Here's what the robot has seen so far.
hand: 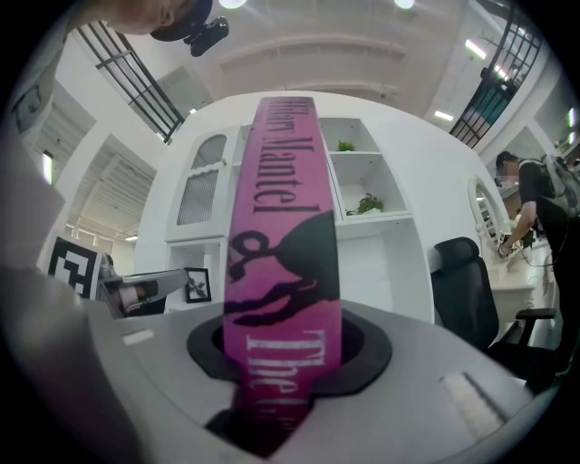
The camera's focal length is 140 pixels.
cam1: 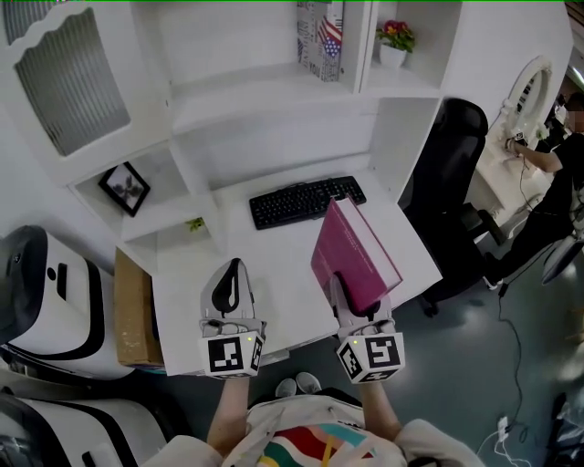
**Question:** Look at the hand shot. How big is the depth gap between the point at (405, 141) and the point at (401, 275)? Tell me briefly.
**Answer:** Approximately 32.7cm.

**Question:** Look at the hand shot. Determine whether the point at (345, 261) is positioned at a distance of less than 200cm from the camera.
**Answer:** yes

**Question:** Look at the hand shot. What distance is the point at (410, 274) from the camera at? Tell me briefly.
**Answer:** Depth: 43.1cm.

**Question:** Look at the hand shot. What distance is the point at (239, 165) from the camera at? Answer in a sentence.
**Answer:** I'd say 54.4cm.

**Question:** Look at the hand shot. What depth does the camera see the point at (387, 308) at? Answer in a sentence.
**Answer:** Its depth is about 52.3cm.

